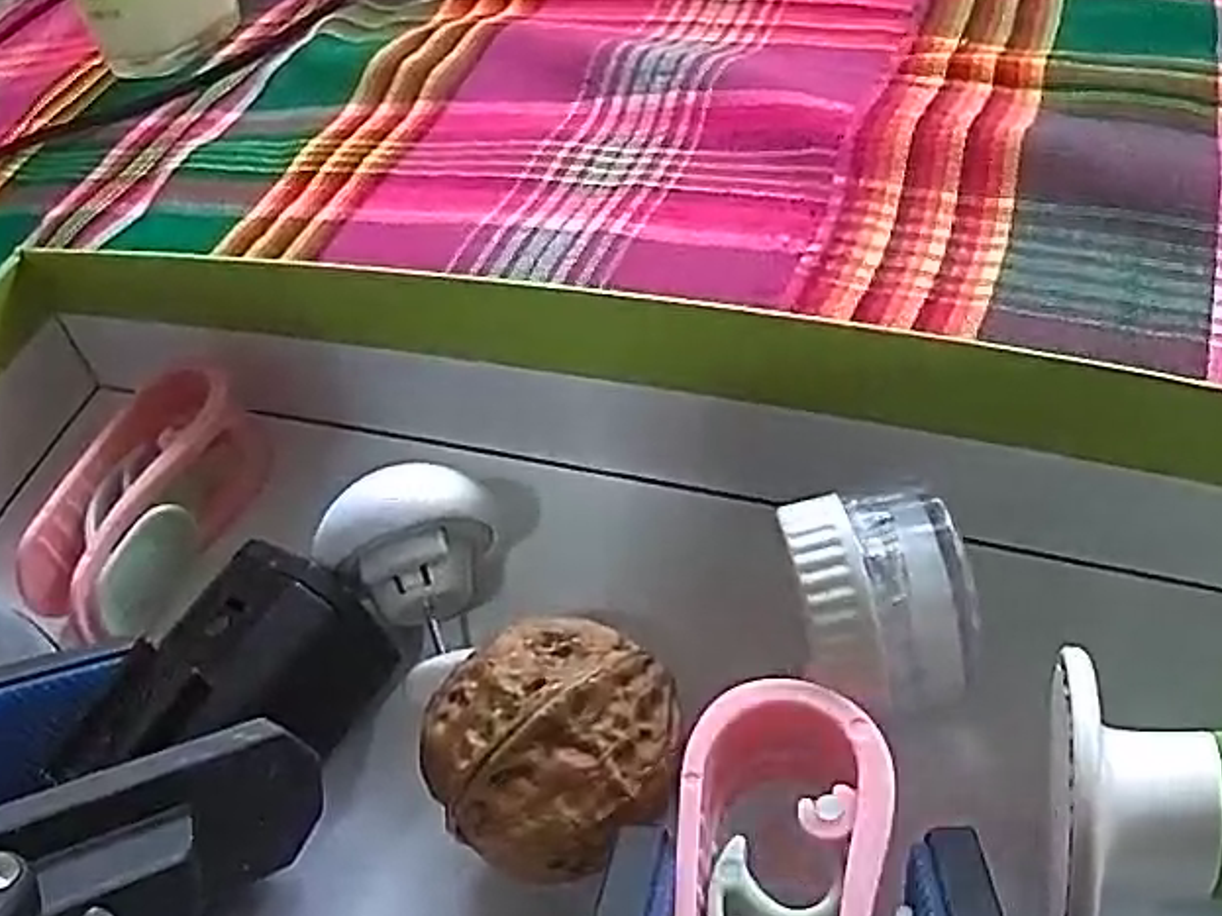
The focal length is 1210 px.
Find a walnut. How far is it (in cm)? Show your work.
Location: (556, 732)
Edges: (454, 831), (654, 658)
Apparent size = √((654 − 454)² + (831 − 658)²) = 264 px
Real size ≈ 3.0 cm
Depth = focal length × real size ÷ apparent size = 1210 × 3.0 ÷ 264 = 13.8 cm
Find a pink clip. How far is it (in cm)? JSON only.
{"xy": [763, 732], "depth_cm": 12.6}
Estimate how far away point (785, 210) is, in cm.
21.3
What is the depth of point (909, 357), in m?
0.14
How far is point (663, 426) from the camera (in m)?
0.16
